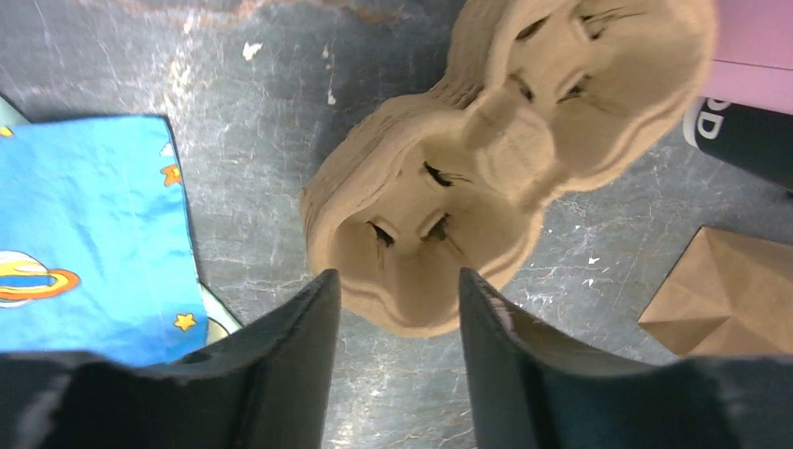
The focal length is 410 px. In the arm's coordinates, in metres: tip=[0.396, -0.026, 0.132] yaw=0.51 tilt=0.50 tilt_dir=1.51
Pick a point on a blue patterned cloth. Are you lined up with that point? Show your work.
Blue patterned cloth: at (84, 243)
Spot straight below the gripper: (343, 171)
Error right in the image: about -0.148 m
Error up in the image: about -0.024 m
Image right, in the arm's axes = (cos(yaw), sin(yaw)) = (cos(0.51), sin(0.51)) = (0.873, 0.488)
Image up, in the arm's axes = (-sin(yaw), cos(yaw)) = (-0.488, 0.873)
Move = error right * image right + error up * image up = -0.148 * (0.873, 0.488) + (-0.024) * (-0.488, 0.873) = (-0.117, -0.093) m
Target = tip + move = (0.396, -0.026) + (-0.117, -0.093) = (0.279, -0.119) m
Length of the move = sqrt((-0.117)^2 + (-0.093)^2) = 0.149 m
Lined up (within 0.02 m)? 0.149 >= 0.02, so no
